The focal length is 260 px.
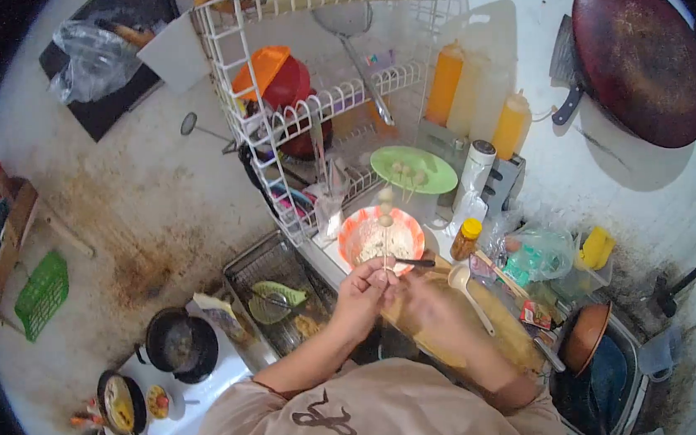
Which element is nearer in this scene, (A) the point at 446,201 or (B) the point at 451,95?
(B) the point at 451,95

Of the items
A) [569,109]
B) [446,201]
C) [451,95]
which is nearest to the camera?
[569,109]

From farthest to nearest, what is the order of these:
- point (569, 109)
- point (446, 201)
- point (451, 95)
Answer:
1. point (446, 201)
2. point (451, 95)
3. point (569, 109)

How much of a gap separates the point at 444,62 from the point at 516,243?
479mm

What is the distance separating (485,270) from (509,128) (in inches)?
13.75

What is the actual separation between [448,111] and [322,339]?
23.26 inches

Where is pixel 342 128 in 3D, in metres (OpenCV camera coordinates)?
(-0.019, -0.279, 0.764)

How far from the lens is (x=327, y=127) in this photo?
66.6 centimetres

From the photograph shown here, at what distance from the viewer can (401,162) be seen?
57.2 centimetres

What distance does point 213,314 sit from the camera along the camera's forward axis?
23.27 inches

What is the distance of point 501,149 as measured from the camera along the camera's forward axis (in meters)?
0.533

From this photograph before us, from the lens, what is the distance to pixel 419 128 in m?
0.682

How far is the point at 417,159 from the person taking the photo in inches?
23.45

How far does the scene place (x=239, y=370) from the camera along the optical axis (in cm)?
56.0

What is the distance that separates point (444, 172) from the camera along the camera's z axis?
560 mm

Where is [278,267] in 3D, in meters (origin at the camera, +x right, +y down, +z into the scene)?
(-0.247, 0.173, 0.866)

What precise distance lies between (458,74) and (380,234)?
17.20 inches

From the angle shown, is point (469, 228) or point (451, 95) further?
point (451, 95)

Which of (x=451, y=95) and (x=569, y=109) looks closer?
(x=569, y=109)

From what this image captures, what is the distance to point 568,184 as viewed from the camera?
1.488 feet

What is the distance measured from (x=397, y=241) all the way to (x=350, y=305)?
0.324 meters

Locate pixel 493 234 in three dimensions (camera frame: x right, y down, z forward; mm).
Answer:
(365, 38, 571)

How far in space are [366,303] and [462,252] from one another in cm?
33.3
